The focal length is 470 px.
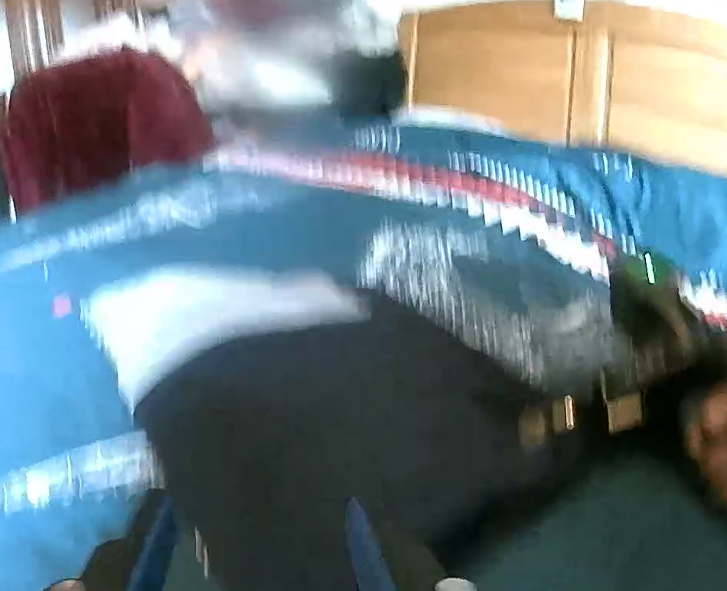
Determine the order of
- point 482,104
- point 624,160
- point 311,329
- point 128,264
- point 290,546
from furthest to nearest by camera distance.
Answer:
point 482,104 → point 624,160 → point 128,264 → point 311,329 → point 290,546

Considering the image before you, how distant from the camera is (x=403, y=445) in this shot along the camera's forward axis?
219mm

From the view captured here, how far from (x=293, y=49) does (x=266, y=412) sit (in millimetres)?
1542

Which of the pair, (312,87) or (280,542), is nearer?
(280,542)

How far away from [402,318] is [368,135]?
855mm

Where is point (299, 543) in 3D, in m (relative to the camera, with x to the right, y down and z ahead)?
(-0.023, 0.100, 0.172)

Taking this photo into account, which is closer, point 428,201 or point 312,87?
point 428,201

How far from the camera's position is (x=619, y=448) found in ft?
0.79

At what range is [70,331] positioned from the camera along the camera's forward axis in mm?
350

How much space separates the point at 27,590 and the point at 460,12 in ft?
5.25

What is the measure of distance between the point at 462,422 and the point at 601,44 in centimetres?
115.6

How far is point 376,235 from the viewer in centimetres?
52.3

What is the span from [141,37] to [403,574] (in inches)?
70.12

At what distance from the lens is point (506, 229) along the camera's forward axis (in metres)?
0.56

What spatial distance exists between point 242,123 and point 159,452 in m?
1.46

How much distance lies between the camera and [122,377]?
291 millimetres

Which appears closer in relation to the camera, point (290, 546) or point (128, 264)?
point (290, 546)

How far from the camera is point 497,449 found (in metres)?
0.22

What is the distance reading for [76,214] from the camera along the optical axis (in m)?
0.74

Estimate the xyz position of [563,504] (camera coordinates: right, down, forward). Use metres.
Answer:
(0.104, 0.096, 0.202)

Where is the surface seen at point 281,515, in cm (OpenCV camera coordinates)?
(-3.3, 9.3, 18.3)

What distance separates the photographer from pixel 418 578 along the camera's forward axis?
7.5 cm

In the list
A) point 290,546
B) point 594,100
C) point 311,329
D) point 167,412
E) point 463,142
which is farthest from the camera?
point 594,100
